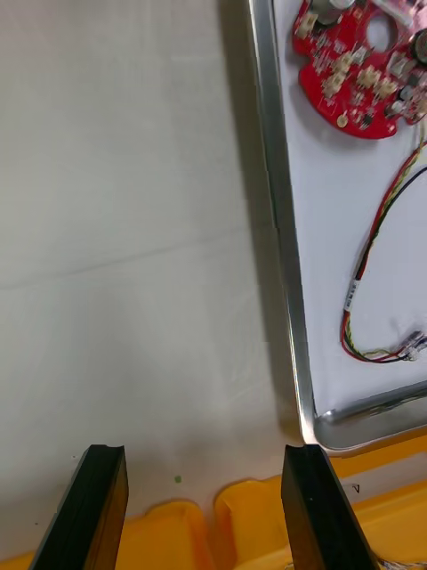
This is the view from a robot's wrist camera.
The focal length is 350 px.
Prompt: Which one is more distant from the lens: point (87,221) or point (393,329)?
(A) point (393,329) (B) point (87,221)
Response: (A) point (393,329)

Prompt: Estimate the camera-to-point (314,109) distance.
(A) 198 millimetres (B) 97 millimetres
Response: (A) 198 millimetres

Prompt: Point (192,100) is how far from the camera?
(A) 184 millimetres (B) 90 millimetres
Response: (A) 184 millimetres

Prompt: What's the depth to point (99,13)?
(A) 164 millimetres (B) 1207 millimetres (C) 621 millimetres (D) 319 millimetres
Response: (A) 164 millimetres

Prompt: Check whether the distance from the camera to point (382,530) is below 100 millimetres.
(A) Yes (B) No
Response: (B) No

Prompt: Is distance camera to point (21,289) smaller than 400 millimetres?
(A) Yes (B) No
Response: (A) Yes

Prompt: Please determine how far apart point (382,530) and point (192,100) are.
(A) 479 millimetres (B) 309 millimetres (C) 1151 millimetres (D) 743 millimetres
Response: (B) 309 millimetres

